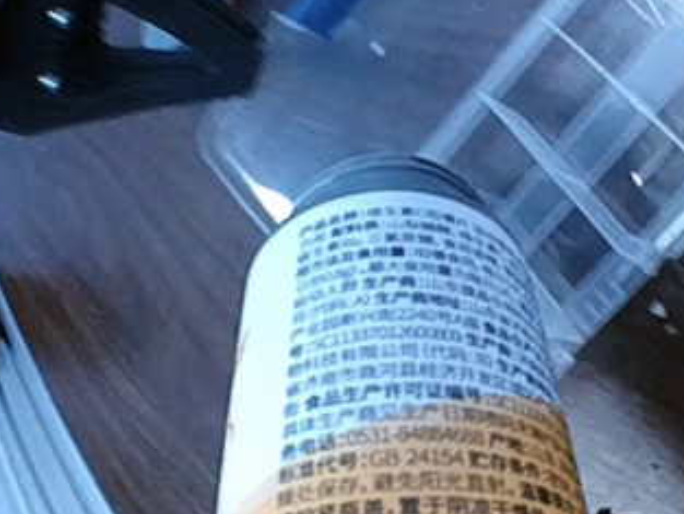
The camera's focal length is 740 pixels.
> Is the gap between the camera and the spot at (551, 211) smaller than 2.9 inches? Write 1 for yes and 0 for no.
0
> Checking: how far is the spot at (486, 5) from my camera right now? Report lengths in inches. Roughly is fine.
8
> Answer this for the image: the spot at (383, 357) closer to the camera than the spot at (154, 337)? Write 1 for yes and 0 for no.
1
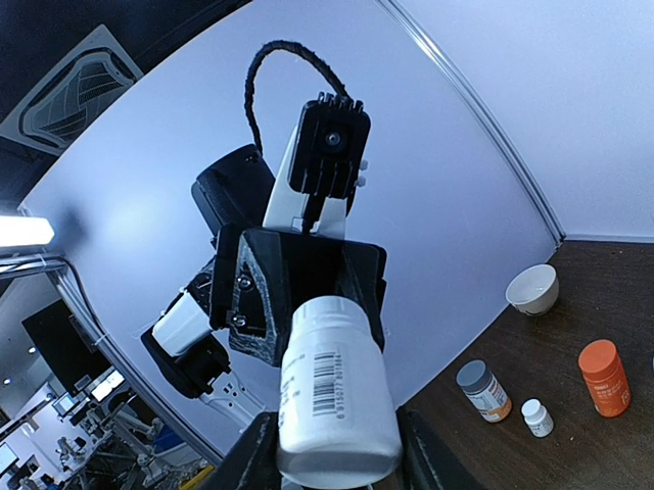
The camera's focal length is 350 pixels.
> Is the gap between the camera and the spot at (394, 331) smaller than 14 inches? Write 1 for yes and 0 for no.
0
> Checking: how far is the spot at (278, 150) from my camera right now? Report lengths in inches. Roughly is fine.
27
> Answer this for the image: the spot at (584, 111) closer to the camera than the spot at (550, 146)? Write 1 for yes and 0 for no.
1
